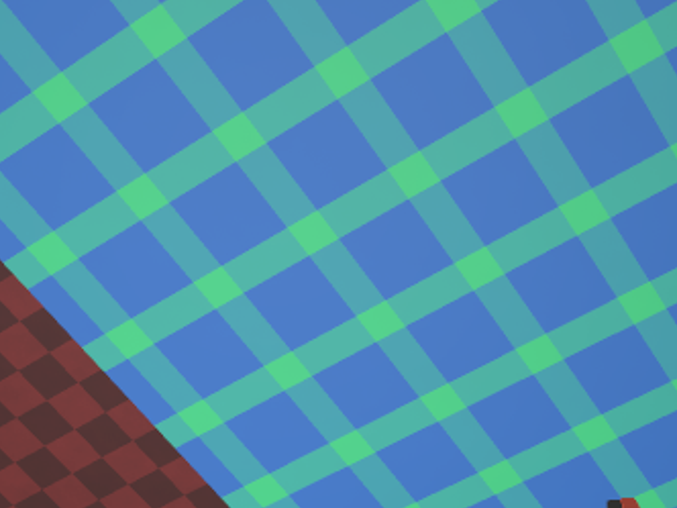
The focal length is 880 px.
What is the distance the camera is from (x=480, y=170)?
41.1 centimetres

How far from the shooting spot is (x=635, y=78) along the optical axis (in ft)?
1.242

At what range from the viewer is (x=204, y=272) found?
0.460 metres

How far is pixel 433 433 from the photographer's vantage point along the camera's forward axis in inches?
19.23

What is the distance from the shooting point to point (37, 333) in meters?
1.286

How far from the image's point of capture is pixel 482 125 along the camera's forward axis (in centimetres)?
40.0

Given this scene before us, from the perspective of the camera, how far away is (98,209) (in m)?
0.451

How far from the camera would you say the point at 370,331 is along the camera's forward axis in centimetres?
46.3

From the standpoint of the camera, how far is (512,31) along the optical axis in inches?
14.85
